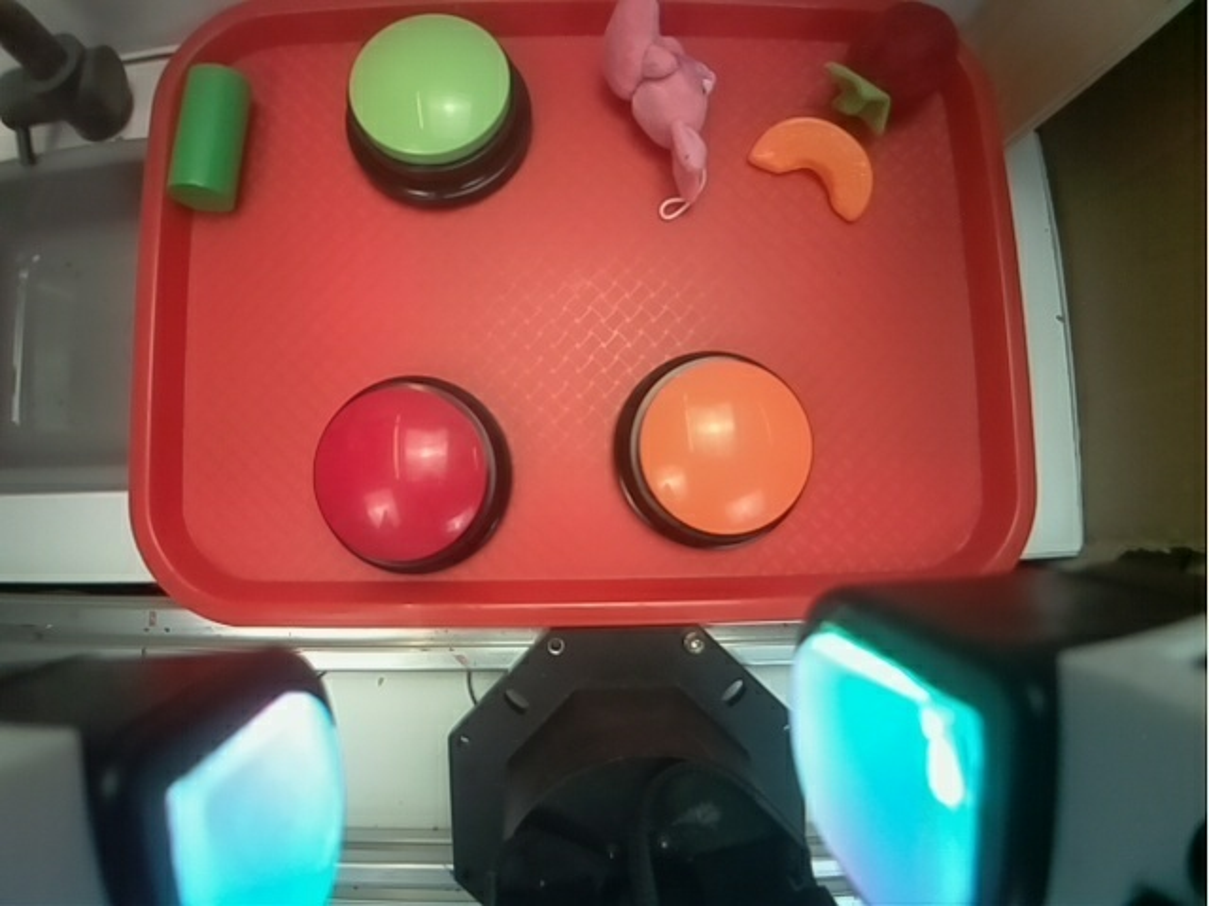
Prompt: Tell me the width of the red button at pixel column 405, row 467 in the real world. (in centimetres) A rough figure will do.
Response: 7 centimetres, roughly.

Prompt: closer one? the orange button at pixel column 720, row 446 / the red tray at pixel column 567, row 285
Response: That's the orange button.

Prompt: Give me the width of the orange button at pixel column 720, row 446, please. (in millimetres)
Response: Somewhere near 70 millimetres.

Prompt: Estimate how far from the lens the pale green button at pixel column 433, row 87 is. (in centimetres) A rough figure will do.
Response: 26 centimetres or so.

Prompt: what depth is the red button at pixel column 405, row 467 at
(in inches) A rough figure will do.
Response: 10 inches from the camera.

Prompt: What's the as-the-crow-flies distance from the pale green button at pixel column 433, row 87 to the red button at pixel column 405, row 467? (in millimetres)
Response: Around 162 millimetres, point to point.

